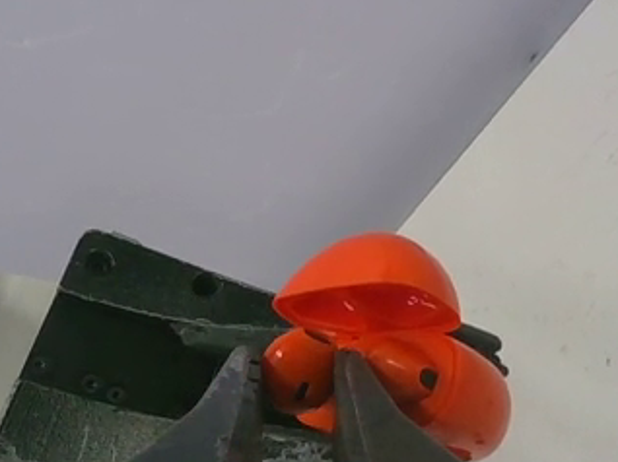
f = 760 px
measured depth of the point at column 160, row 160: 71.0 centimeters
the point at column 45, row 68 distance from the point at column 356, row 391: 60.6 centimeters
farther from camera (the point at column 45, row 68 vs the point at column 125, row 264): the point at column 45, row 68
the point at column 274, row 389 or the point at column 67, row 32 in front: the point at column 274, row 389
